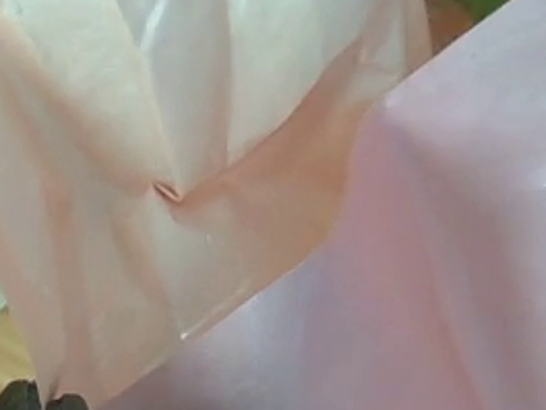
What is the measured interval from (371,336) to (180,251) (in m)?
0.04

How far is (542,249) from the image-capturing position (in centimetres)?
19.6

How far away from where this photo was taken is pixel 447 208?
195mm

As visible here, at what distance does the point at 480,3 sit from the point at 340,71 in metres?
0.04

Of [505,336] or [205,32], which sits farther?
[505,336]

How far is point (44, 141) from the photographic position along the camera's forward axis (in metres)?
0.17

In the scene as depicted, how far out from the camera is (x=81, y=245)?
0.17 meters

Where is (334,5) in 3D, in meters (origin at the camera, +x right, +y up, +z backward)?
(0.011, 0.038, -0.182)

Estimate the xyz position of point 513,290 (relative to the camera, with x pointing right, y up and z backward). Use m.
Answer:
(0.048, -0.018, -0.197)

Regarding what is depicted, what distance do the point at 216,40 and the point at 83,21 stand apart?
2.6 cm

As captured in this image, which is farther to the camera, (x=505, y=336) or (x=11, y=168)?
(x=505, y=336)

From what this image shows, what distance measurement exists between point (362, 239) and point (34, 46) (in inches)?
2.99

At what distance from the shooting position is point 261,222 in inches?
7.17

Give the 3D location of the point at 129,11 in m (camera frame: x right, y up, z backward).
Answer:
(-0.028, 0.037, -0.171)

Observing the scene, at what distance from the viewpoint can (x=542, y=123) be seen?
0.19 meters

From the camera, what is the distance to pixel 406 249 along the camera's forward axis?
0.19 metres

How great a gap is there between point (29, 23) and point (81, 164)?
29 mm

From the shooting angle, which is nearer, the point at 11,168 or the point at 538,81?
the point at 11,168

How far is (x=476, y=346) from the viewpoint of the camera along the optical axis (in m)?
0.20

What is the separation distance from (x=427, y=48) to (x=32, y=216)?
0.09 metres

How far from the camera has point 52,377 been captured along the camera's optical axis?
0.15 m
